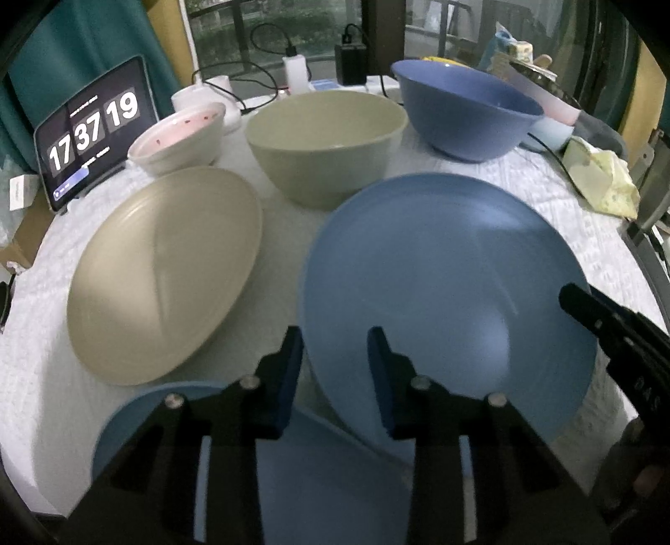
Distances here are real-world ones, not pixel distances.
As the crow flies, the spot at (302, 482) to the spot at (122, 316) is 17.1 centimeters.
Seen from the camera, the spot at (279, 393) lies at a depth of 7.5 centimeters.
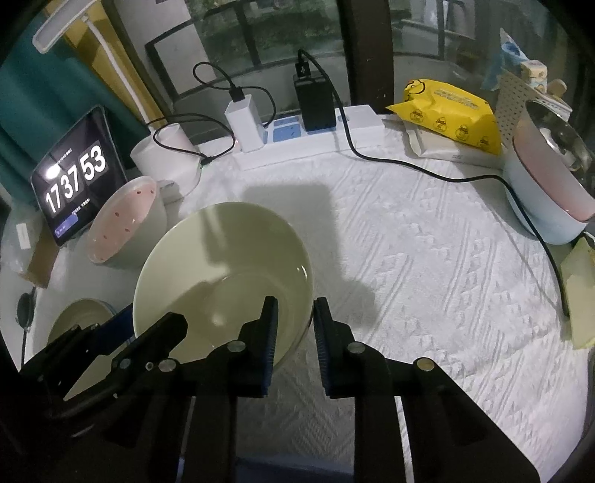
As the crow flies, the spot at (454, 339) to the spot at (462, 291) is 3.9 centimeters.
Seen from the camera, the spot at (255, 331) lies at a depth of 8.9 centimeters.
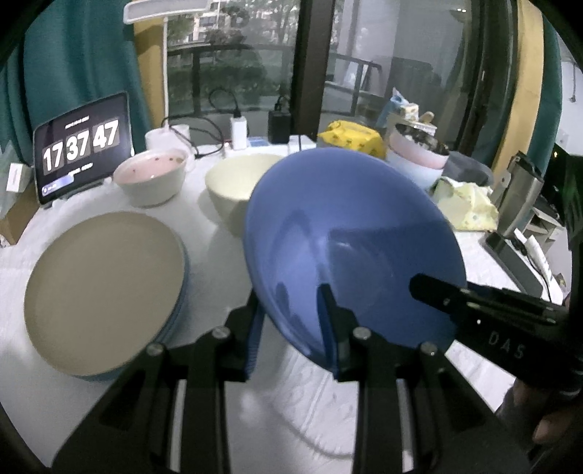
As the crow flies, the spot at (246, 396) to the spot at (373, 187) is 20.3 centimeters.
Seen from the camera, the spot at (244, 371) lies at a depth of 6.7 centimeters.
